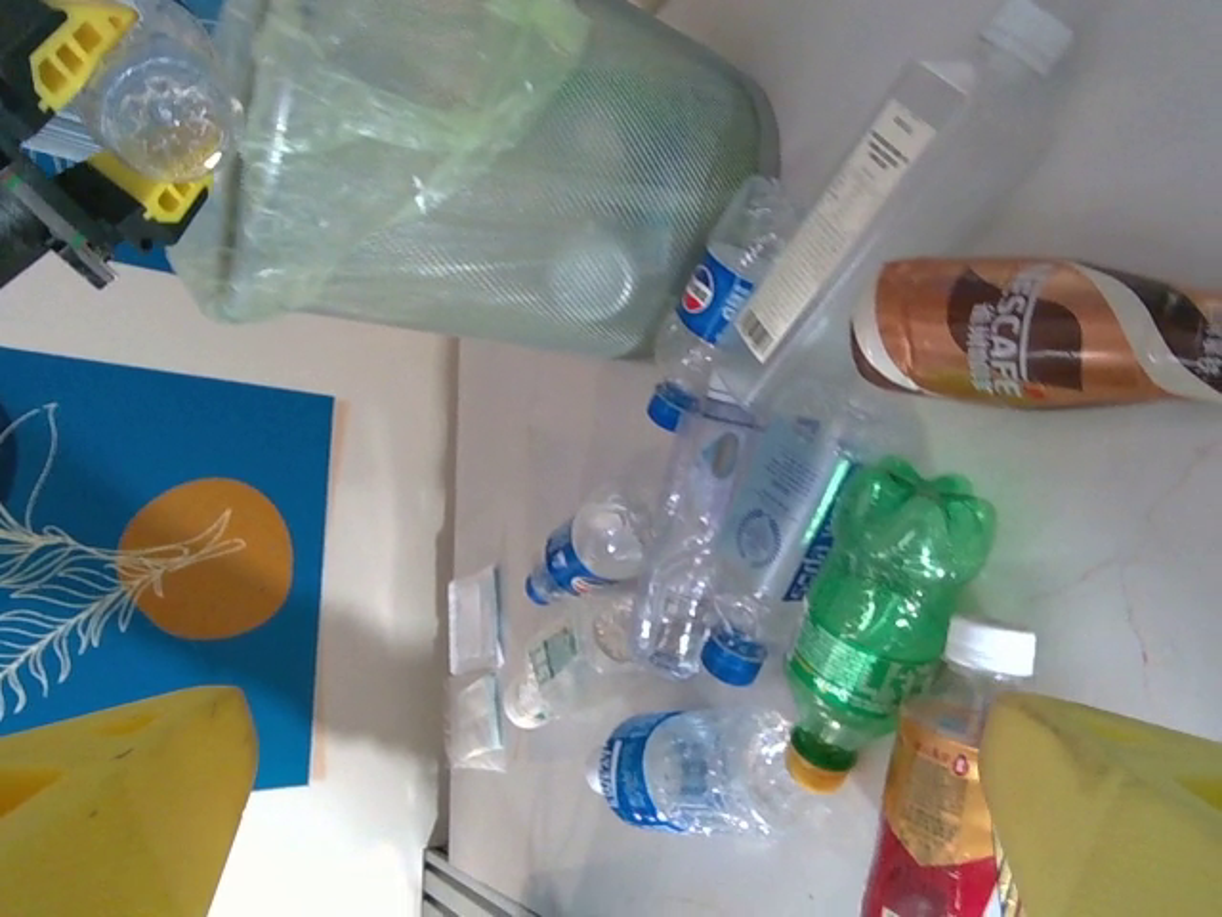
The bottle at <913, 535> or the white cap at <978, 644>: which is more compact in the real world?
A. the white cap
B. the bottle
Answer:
A
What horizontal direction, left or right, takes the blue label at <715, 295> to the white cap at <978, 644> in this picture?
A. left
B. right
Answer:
B
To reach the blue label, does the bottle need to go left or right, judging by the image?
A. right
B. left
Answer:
B
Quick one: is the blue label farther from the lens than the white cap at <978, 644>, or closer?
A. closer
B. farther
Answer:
B
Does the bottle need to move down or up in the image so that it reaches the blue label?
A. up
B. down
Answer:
A
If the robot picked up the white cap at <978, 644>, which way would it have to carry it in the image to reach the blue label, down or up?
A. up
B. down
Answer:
A
